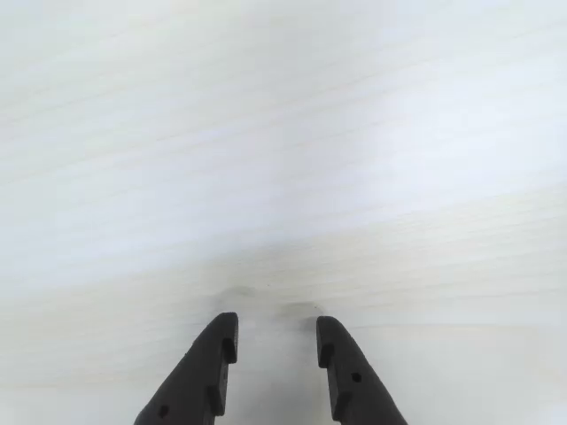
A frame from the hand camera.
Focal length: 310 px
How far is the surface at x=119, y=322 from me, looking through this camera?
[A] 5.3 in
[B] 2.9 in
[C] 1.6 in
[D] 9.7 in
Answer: A
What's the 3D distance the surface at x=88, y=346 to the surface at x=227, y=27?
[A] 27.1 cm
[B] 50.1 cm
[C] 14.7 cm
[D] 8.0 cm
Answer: C
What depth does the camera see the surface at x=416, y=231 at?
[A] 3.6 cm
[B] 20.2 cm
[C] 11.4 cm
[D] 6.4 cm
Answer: C
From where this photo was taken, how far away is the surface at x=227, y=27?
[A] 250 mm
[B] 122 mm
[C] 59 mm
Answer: B
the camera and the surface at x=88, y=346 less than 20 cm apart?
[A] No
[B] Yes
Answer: B
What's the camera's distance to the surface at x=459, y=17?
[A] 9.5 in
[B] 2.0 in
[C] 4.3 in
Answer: C
